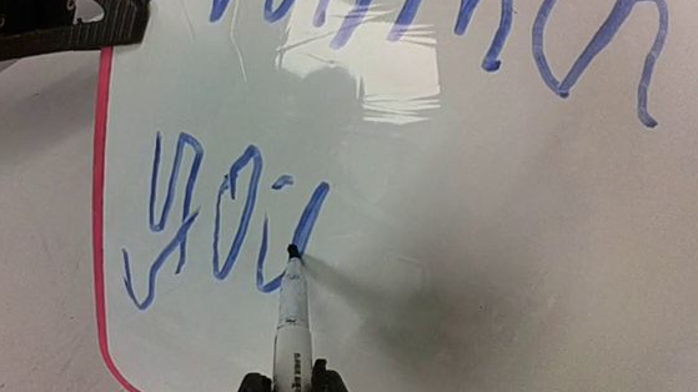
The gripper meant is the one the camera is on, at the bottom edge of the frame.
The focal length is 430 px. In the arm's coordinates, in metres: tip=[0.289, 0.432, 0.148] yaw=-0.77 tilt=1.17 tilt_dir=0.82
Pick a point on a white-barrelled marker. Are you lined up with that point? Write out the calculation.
White-barrelled marker: at (290, 311)
Where the gripper would land, going straight down: (297, 389)
Offset right in the picture ≈ -0.002 m
Offset up in the picture ≈ 0.023 m
Picture right, in the arm's axes = (cos(yaw), sin(yaw)) = (cos(-0.77), sin(-0.77)) = (0.718, -0.696)
Picture up, in the arm's axes = (-sin(yaw), cos(yaw)) = (0.696, 0.718)
Move = offset right * picture right + offset up * picture up = -0.002 * (0.718, -0.696) + 0.023 * (0.696, 0.718) = (0.015, 0.018) m
Target = tip + move = (0.289, 0.432) + (0.015, 0.018) = (0.304, 0.450) m
Distance to move = sqrt(0.015^2 + 0.018^2) = 0.023 m
Lined up (within 0.02 m)? 0.023 >= 0.02, so no
